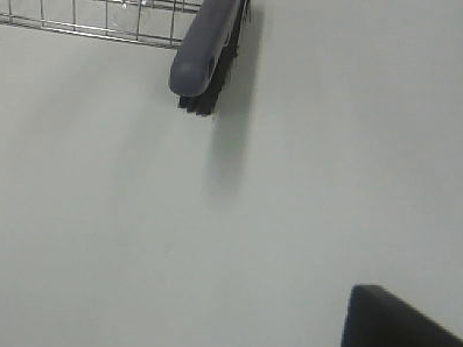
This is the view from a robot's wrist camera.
Query: How far sideways must you move the gripper to be aligned with the handle seen at (193, 68) (m)?
Result: Probably 0.03 m to the right.
Query: Measured only along the gripper's pointing direction, how far away from the fingertips is the handle seen at (193, 68) (m)?
Result: About 0.31 m.
